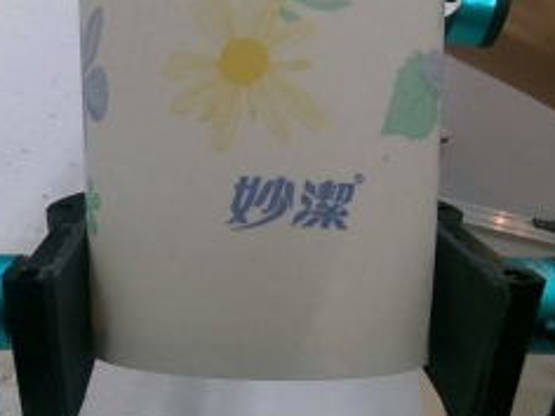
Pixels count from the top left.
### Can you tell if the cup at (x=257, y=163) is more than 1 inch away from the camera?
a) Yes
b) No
a) Yes

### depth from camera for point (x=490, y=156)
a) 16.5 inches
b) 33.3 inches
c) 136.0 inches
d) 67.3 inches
d) 67.3 inches

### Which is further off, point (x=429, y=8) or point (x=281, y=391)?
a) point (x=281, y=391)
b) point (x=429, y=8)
a) point (x=281, y=391)

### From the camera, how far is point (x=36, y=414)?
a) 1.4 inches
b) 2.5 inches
b) 2.5 inches

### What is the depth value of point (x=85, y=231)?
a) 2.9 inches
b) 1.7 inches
a) 2.9 inches

